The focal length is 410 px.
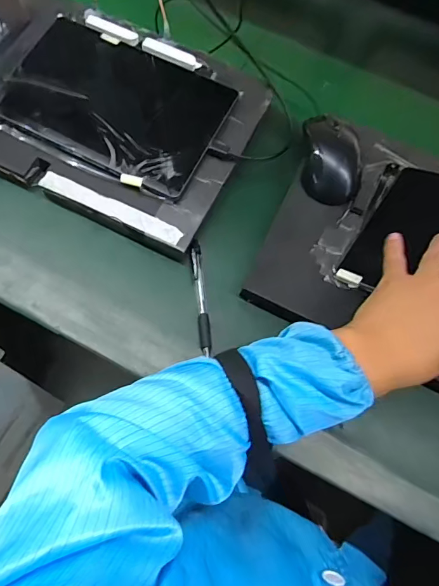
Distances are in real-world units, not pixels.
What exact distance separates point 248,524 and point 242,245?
29.0 centimetres

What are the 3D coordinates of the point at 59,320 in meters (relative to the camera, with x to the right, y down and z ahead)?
(-0.173, 0.030, 0.412)

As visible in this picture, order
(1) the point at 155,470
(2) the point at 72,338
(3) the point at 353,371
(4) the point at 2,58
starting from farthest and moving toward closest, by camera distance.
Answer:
(4) the point at 2,58 → (2) the point at 72,338 → (3) the point at 353,371 → (1) the point at 155,470

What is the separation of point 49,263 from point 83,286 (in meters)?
0.048

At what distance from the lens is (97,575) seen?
0.616 feet

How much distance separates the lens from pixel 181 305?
17.50 inches

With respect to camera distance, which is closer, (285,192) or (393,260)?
(393,260)

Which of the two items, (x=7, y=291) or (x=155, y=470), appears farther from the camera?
(x=7, y=291)

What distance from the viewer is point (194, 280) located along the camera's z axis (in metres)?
0.451

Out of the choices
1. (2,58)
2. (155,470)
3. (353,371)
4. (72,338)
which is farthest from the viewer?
(2,58)

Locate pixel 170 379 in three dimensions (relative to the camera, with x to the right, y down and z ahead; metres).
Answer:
(-0.039, 0.066, 0.304)

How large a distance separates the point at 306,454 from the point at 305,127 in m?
0.360

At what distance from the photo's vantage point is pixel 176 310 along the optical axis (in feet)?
1.452

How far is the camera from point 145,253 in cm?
46.3

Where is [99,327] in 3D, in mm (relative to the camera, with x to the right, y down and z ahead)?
(-131, 38, 420)

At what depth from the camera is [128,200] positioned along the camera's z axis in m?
0.447

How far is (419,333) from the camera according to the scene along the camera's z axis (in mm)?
356

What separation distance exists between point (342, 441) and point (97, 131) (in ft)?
1.398

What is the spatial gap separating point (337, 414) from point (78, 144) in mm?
385

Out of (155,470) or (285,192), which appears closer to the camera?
(155,470)

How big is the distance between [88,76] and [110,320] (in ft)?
0.976

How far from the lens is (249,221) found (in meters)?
0.485

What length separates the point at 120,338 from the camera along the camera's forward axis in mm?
420
